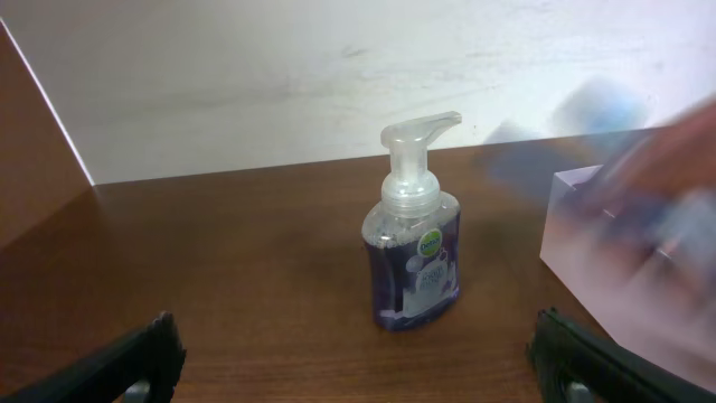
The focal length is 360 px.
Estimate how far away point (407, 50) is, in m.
0.545
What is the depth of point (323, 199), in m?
0.520
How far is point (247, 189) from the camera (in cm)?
58.2
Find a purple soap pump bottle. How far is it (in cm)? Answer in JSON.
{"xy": [414, 252], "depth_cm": 26.2}
